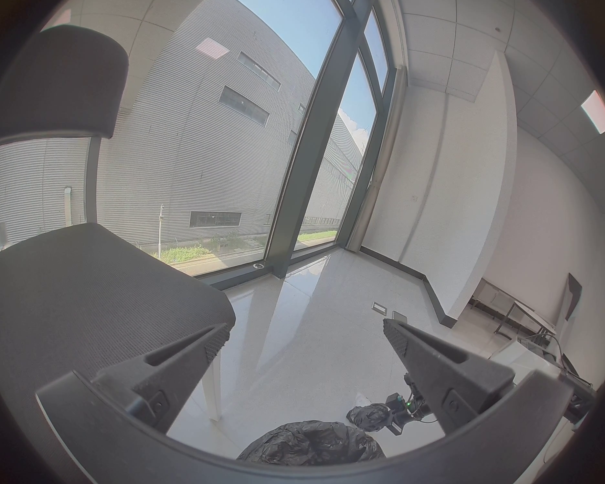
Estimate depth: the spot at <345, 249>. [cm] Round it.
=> 234 centimeters
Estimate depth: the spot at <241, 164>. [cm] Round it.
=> 69 centimeters
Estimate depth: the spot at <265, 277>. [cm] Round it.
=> 104 centimeters
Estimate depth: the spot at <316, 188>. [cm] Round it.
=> 132 centimeters
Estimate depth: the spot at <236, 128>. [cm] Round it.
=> 58 centimeters
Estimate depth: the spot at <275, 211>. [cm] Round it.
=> 103 centimeters
